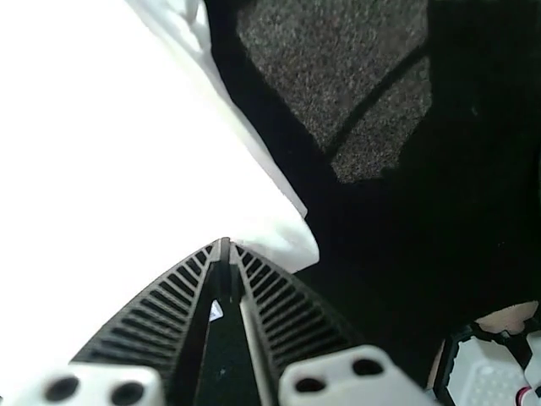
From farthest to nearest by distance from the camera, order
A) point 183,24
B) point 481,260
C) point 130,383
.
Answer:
point 481,260
point 183,24
point 130,383

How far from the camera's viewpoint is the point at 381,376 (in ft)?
0.25

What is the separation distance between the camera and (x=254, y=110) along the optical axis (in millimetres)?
125

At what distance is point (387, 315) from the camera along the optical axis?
16.7cm

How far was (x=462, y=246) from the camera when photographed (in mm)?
150

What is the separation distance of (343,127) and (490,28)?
0.165 feet

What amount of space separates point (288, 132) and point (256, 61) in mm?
25

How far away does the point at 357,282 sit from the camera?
15.9cm

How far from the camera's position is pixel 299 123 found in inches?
5.00

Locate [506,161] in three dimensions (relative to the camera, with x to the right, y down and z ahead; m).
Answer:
(0.084, -0.012, 0.133)

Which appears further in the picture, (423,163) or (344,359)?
(423,163)

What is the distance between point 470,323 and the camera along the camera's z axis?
169mm

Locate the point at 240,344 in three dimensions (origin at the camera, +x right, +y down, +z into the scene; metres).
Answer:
(-0.010, 0.069, 0.181)

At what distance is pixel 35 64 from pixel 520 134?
0.504ft

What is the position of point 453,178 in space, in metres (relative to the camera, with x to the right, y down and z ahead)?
(0.068, -0.007, 0.136)

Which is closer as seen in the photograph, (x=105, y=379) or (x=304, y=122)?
(x=105, y=379)

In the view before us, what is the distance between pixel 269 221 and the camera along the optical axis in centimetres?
13.1

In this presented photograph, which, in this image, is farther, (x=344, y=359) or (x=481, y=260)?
(x=481, y=260)

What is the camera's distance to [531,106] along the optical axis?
123 millimetres

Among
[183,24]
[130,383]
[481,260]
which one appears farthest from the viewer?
[481,260]

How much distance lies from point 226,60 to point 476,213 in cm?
10.5

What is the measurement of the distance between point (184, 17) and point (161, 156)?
0.04m

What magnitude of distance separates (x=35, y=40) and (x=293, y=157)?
0.279 feet
